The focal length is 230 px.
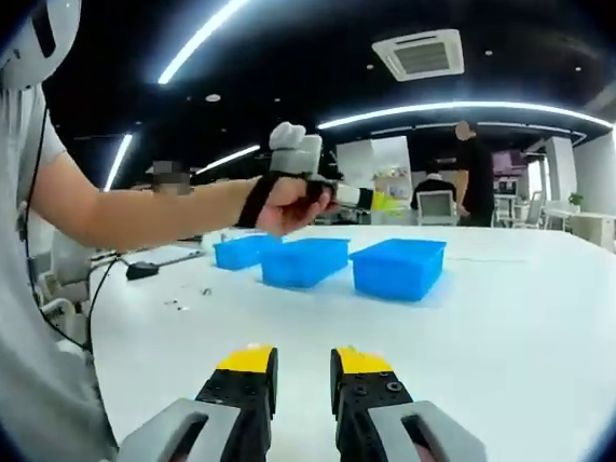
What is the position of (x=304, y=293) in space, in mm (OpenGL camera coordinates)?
(-5, -95, -341)

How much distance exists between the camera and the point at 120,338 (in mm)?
187

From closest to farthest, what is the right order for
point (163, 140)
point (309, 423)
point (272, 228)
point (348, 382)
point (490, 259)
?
point (348, 382) < point (309, 423) < point (272, 228) < point (490, 259) < point (163, 140)

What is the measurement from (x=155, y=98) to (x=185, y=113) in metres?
0.695

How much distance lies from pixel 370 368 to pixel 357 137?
16.385 feet

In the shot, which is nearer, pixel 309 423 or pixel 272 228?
pixel 309 423

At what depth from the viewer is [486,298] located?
0.762 feet

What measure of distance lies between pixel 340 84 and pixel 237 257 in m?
3.112

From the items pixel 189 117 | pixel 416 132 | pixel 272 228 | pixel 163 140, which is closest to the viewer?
pixel 272 228

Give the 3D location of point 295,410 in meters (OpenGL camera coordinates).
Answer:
(-0.008, -0.121, -0.119)

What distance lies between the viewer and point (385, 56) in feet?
5.851

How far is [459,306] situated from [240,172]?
4.884 m

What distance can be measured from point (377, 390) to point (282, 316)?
21.6 centimetres

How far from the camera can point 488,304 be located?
21.4 cm

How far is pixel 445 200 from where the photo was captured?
223.3cm

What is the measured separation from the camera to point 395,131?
433.3 centimetres

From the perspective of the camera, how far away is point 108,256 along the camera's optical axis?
79.2cm

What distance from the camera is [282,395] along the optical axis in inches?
5.29

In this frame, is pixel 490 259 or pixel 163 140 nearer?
pixel 490 259

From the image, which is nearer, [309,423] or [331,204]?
[309,423]

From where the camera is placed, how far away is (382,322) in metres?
0.231

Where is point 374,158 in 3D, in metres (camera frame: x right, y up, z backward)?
(1.263, 1.383, -4.032)

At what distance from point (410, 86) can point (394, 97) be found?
40.6 centimetres
